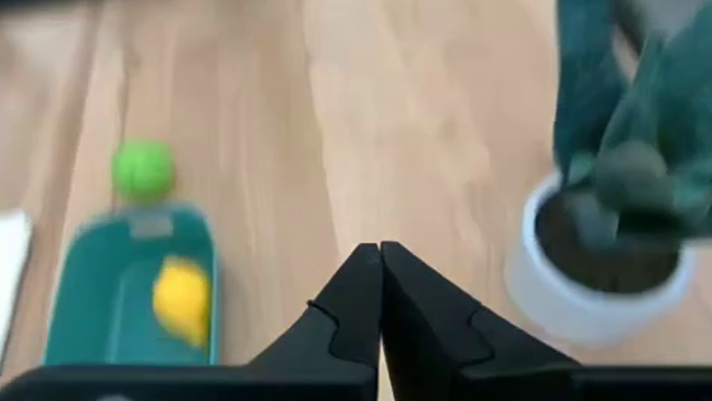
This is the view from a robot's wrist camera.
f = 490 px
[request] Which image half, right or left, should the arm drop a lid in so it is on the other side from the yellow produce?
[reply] right
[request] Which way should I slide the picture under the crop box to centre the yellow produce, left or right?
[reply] right
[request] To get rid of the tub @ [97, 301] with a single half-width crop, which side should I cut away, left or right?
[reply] left
